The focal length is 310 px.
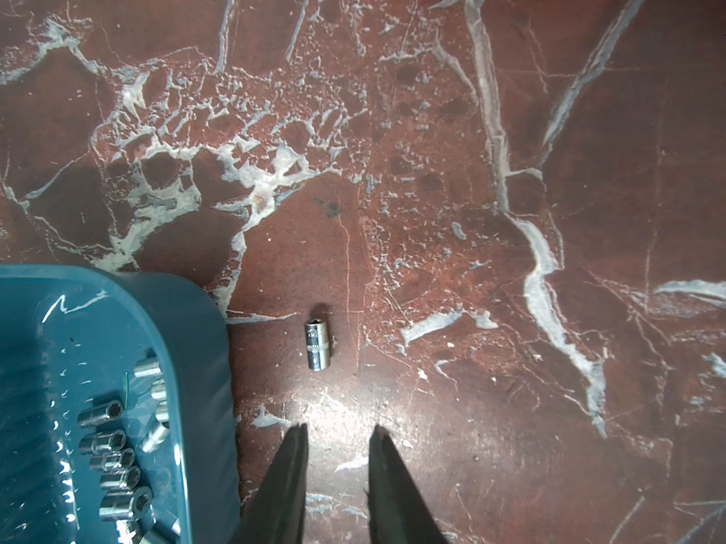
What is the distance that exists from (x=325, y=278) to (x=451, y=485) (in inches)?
5.22

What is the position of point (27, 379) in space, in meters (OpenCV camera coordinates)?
(-0.225, 0.067, 0.185)

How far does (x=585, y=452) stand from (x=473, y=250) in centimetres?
11.6

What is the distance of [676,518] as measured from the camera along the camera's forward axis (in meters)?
0.173

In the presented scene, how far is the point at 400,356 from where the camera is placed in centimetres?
17.6

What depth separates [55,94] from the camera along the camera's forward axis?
0.580 feet

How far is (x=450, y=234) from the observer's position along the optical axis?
0.167 m

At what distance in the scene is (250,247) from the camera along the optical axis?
177mm

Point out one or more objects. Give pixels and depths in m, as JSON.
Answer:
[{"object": "box wall", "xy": [198, 376], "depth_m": 0.137}, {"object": "loose socket", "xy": [317, 345], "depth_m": 0.168}]

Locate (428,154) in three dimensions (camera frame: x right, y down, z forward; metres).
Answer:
(0.033, -0.058, 0.163)

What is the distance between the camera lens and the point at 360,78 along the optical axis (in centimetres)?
16.1

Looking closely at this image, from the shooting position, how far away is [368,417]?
182mm

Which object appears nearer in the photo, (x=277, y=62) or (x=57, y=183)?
(x=277, y=62)

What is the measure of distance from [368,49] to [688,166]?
0.159 metres

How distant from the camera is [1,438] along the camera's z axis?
0.567ft

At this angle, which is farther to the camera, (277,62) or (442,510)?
(442,510)
